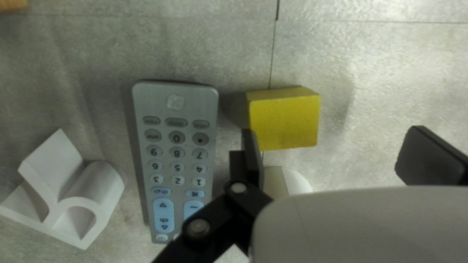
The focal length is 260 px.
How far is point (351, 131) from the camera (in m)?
0.193
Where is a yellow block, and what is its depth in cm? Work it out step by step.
Position in the image: (285, 108)
Endpoints: (249, 121), (319, 115)
Span in the image = √((319 − 249)² + (121 − 115)²) = 70 px
Actual span ≈ 4.0 cm
Distance from the camera = focal length × actual span / span in the image = 260 × 4.0 / 70 = 14.9 cm
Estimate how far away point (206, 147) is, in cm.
16.7
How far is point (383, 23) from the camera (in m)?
0.156
